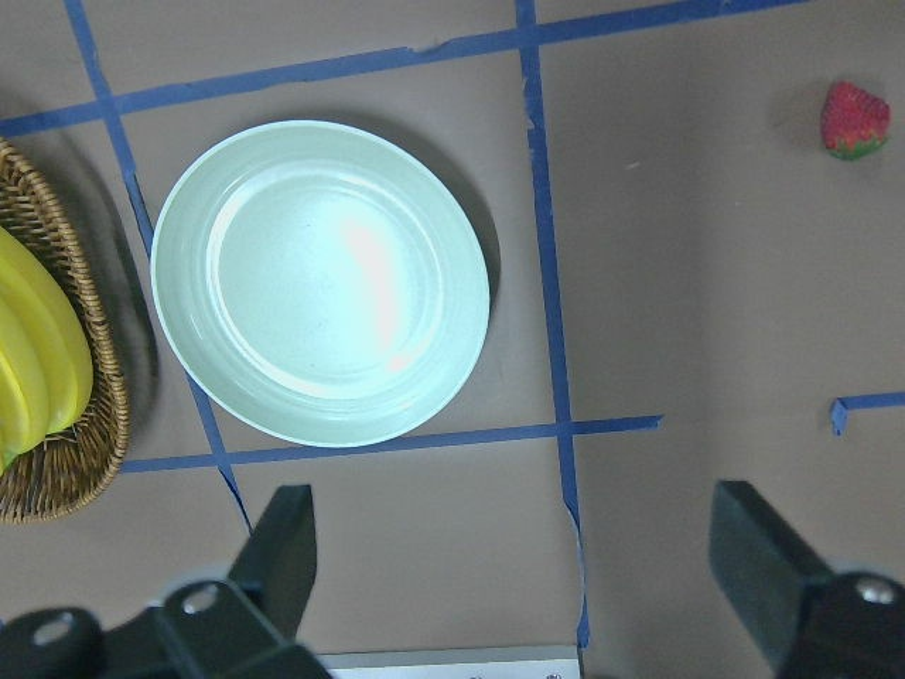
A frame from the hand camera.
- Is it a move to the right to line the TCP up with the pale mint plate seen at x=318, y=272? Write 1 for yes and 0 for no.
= 0
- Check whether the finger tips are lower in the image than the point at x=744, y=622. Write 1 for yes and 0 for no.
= 0
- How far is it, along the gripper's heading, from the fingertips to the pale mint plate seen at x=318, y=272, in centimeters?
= 24
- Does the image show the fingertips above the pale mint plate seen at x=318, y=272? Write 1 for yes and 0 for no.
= 0
